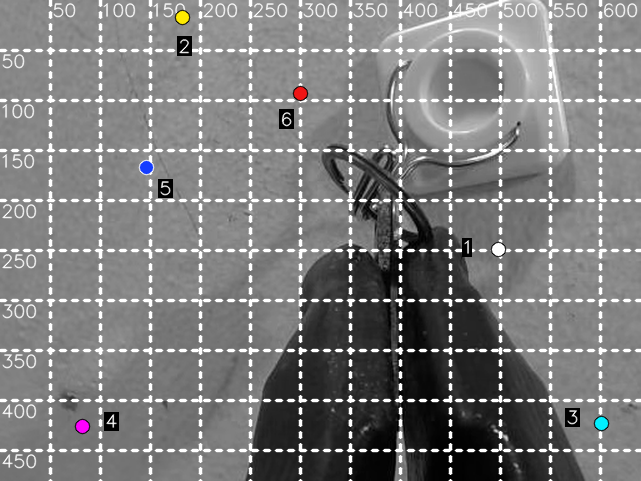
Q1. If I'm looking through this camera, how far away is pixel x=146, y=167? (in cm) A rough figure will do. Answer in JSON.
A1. {"value_cm": 17}

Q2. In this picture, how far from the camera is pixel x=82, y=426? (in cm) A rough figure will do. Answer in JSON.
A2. {"value_cm": 18}

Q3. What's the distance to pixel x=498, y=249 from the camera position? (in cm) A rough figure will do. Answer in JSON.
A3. {"value_cm": 12}

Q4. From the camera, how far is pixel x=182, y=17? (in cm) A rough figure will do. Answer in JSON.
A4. {"value_cm": 16}

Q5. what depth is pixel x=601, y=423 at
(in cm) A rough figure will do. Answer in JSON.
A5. {"value_cm": 11}

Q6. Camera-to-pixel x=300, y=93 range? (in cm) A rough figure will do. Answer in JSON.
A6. {"value_cm": 14}

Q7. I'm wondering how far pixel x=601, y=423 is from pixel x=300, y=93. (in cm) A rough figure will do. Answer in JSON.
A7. {"value_cm": 11}

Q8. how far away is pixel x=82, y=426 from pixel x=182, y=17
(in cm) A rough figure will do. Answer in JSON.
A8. {"value_cm": 15}

